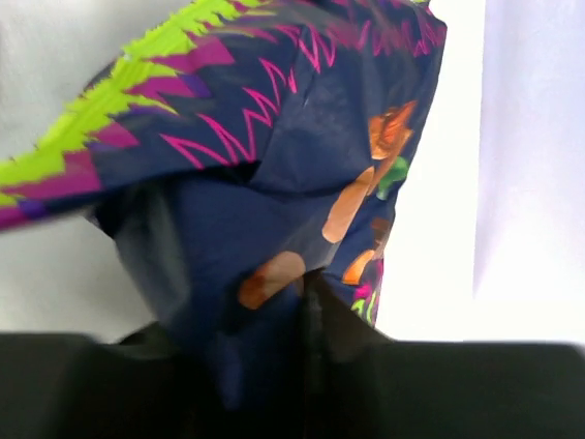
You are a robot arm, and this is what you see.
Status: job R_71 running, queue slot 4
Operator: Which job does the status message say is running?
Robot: R_71
Operator: farther from camera: pixel 541,225 or the dark purple packet at 280,151? Answer in a sentence.
Robot: Pixel 541,225 is deeper.
Operator: Quick one: depth of pixel 277,164, in millimetres? A rough figure will do. Answer in a sentence.
Robot: I'd say 86 millimetres.
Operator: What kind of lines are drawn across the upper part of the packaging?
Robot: Jagged pink zigzag lines run across it.
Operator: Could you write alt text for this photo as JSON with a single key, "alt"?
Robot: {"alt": "Close-up of a crumpled, colorful snack-style packet above dark gripper fingers, against a pale background"}
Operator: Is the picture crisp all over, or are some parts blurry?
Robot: Some parts are blurry, especially the dark shapes along the bottom edge.
